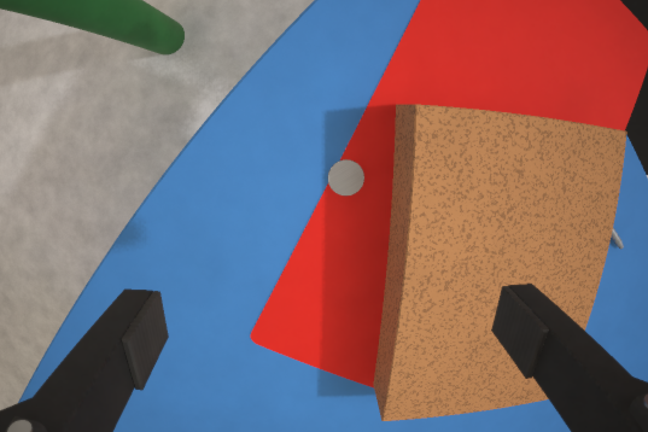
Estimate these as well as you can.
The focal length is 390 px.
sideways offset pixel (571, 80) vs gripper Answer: Should be 7.6 inches right.
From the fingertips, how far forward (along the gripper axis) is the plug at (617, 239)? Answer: Estimated 6.1 inches.
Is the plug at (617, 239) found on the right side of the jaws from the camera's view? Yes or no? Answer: yes
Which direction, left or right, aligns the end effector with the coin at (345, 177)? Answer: Right, as far as I can tell.
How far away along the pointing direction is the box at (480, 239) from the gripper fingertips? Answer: 4.6 inches forward.
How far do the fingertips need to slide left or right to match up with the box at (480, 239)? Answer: From here, 3.9 inches right.
